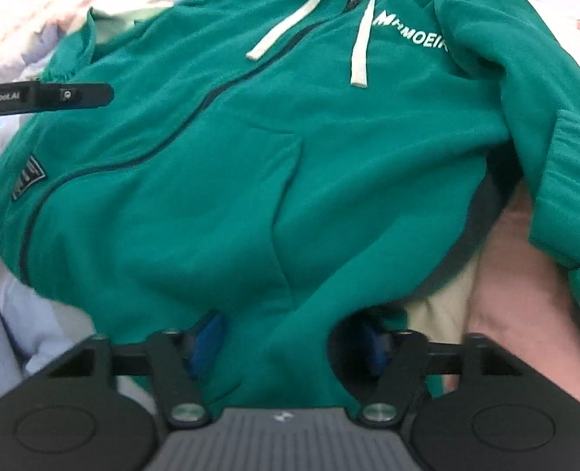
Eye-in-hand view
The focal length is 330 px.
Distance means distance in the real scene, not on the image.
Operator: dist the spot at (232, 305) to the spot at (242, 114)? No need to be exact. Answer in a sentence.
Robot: The spot at (242, 114) lies at a distance from the spot at (232, 305) of about 16 cm.
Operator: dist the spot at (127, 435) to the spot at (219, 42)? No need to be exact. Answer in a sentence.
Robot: The spot at (219, 42) lies at a distance from the spot at (127, 435) of about 44 cm.
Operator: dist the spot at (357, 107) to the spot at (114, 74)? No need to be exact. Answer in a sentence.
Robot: The spot at (114, 74) lies at a distance from the spot at (357, 107) of about 34 cm.
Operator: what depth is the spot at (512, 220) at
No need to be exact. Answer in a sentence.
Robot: From the lens, the spot at (512, 220) is about 16 cm away.
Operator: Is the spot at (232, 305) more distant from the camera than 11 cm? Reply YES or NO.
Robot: YES
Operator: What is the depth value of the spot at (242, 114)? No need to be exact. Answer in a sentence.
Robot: The spot at (242, 114) appears at a camera distance of 25 cm.
